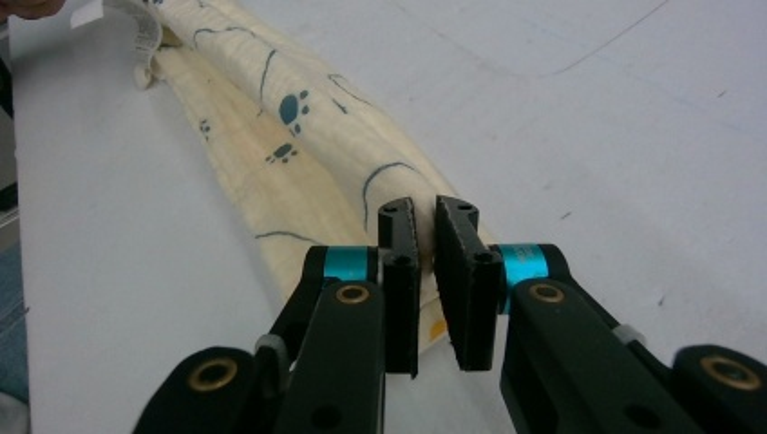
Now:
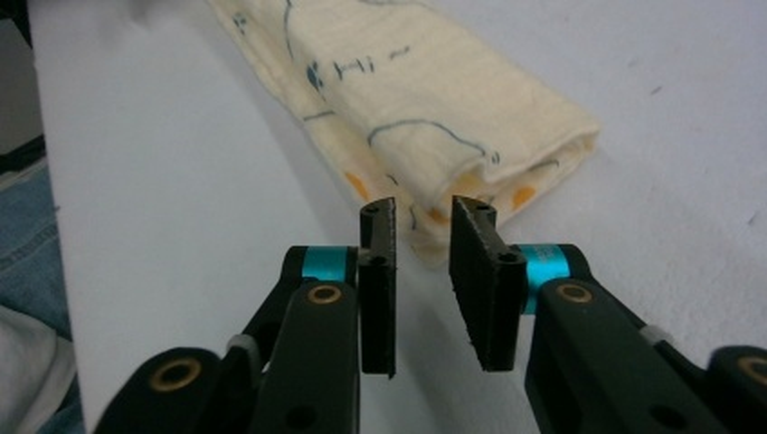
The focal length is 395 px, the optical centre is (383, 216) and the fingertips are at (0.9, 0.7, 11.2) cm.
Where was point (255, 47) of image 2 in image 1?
[218, 155]
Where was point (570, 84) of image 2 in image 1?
[493, 204]
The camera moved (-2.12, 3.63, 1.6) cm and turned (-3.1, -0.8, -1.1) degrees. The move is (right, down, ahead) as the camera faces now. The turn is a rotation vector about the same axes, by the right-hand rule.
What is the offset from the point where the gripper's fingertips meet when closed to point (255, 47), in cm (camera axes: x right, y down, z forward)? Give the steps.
In image 1: (218, 155)
Lens distortion: small
Corrected for the turn = (218, 155) rotated by (3.1, 0.8, 1.1) degrees = (224, 130)
Parallax in y = 130 - 47 = 83 px
Pixels from centre = 130 - 216 = -86 px
Depth = (focal length × move down - pixels from centre × move ahead) / parallax = (395 × 3.63 - (-86) × 1.6) / 83 = (1433.85 - (-137.6)) / 83 = 1571.45 / 83 = 18.9 cm
Right of the camera = (x - centre x) × depth / focal length = (255 - 383) × 18.9 / 395 = -6.1 cm
Down from the camera = (y - centre y) × depth / focal length = (47 - 216) × 18.9 / 395 = -8.1 cm
Offset = (right, down, depth) - fingertips = (-6.1, -8.1, 18.9) - (0.9, 0.7, 11.2) = (-7.0, -8.8, 7.7) cm
If I closed now, would that point be between the fingertips? no
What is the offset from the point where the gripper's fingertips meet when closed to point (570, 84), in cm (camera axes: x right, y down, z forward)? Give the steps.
In image 1: (493, 204)
Lens distortion: small
Corrected for the turn = (493, 204) rotated by (3.1, 0.8, 1.1) degrees = (500, 185)
Parallax in y = 185 - 84 = 101 px
Pixels from centre = 185 - 216 = -31 px
Depth = (focal length × move down - pixels from centre × move ahead) / parallax = (395 × 3.63 - (-31) × 1.6) / 101 = (1433.85 - (-49.6)) / 101 = 1483.45 / 101 = 14.7 cm
Right of the camera ≈ 7.1 cm
Down from the camera ≈ -5.0 cm
Offset = (right, down, depth) - fingertips = (7.1, -5.0, 14.7) - (0.9, 0.7, 11.2) = (6.2, -5.7, 3.5) cm
If I closed now, would that point be between the fingertips? no
